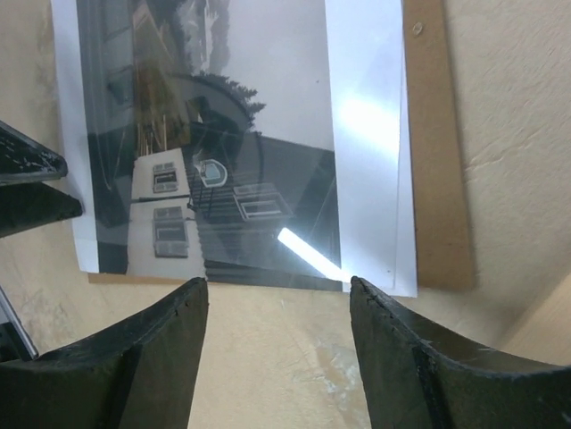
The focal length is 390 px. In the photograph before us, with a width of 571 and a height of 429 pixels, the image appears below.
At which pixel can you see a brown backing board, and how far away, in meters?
(436, 180), 0.166 meters

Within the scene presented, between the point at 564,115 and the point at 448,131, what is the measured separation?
4.0cm

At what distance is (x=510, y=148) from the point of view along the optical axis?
0.151 m

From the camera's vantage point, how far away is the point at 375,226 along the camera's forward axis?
18.2 cm

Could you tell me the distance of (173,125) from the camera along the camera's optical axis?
0.839 ft

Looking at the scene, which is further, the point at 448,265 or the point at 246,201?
the point at 246,201

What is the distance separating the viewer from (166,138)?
0.854 feet

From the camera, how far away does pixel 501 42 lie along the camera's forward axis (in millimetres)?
151

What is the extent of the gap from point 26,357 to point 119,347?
44.8 centimetres

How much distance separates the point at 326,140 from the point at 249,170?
51mm

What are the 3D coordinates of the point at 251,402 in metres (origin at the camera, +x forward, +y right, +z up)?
(0.239, -0.022, -0.117)

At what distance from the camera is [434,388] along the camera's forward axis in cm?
6.6

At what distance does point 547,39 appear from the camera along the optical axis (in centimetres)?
14.4

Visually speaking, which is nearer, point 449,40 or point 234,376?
point 449,40

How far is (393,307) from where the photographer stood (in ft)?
0.357

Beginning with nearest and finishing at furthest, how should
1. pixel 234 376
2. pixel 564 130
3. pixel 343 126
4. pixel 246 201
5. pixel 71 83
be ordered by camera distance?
pixel 564 130 → pixel 343 126 → pixel 246 201 → pixel 234 376 → pixel 71 83

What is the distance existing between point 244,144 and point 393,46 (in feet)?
0.308

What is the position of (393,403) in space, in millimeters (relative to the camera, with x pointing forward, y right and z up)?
(90, 25, -44)
